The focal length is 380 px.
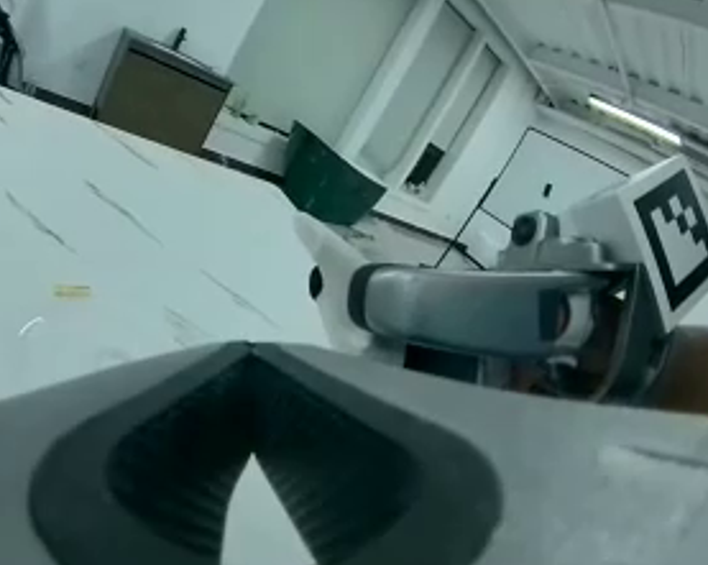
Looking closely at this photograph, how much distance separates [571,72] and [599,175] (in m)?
1.641

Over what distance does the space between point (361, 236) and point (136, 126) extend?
2.394 meters

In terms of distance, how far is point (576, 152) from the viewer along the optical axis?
3109mm

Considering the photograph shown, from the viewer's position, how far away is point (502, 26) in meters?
3.625

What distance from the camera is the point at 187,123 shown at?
7.401 feet

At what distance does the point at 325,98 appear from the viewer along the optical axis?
11.179 ft

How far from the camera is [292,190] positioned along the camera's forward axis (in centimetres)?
347.7

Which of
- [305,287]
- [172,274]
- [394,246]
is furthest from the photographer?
[394,246]

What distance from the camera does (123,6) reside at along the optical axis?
1829mm

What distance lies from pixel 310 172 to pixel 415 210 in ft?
6.670

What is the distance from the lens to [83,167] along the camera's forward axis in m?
0.425

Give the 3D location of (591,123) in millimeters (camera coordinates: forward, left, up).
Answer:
(4527, -3124, 1759)

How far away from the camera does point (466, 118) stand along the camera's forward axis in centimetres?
463.2

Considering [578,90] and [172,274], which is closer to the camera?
[172,274]

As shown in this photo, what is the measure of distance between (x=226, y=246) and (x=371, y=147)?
3912 mm

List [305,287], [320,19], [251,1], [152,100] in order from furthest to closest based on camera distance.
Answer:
[320,19] > [251,1] > [152,100] > [305,287]

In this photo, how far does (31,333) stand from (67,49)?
2787mm

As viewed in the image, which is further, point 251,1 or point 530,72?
point 530,72

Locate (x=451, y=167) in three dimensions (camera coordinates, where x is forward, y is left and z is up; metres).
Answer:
(4.791, -1.253, 1.369)

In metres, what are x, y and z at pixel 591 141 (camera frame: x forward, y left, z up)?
(4.654, -3.146, 1.567)

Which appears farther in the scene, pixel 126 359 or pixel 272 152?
pixel 272 152

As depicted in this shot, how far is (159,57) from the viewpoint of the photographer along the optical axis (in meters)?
1.830

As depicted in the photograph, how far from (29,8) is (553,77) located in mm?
5590
